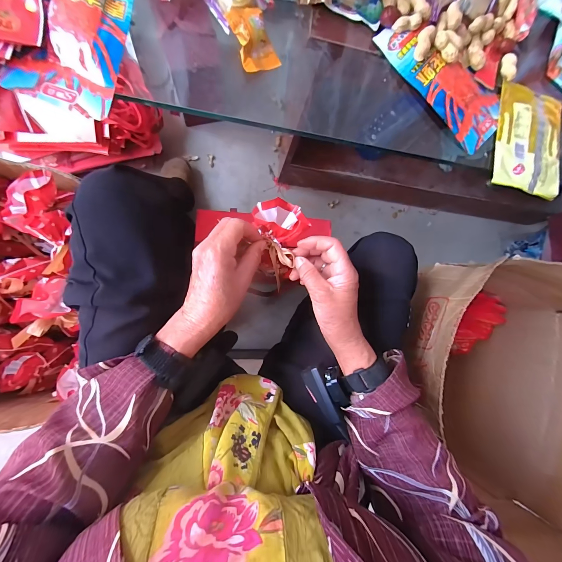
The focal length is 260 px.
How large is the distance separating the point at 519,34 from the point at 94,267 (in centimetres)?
59.6

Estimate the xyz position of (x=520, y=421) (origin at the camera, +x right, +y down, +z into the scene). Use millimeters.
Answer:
(534, 313, 581)

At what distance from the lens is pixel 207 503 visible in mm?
200

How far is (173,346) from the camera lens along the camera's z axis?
26.5 cm

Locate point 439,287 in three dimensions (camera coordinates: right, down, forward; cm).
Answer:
(30.2, 1.2, 49.7)

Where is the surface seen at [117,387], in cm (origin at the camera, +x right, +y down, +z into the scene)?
(-15.4, 10.1, 24.7)

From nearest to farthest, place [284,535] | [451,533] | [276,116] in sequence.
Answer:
[284,535] < [451,533] < [276,116]

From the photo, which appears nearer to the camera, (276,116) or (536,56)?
(536,56)

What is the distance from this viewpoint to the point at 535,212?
73.5 cm

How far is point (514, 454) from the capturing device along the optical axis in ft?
1.865

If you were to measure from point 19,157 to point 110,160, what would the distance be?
0.793 ft

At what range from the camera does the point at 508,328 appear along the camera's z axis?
26.15 inches

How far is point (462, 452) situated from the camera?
2.122 feet

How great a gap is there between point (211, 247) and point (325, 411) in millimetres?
238

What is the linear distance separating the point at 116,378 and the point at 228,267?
0.151m

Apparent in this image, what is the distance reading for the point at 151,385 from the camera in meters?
0.253

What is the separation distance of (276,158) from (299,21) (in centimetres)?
46.7

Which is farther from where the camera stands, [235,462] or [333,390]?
[333,390]

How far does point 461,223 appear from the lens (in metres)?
0.836

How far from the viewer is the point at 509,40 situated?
1.142 ft

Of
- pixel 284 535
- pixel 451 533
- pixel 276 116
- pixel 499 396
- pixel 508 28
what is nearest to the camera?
pixel 284 535

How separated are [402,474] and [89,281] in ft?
1.265

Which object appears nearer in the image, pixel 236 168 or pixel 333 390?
pixel 333 390
